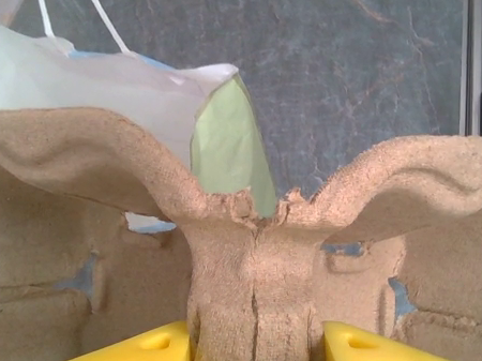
> How far ahead of the fingertips is the bag at (77, 88), measured along the gripper's pointing direction?
0.209 metres.
> What's the planar correction from the current tool axis to the bag at (77, 88)?
Left 0.121 metres and up 0.008 metres.
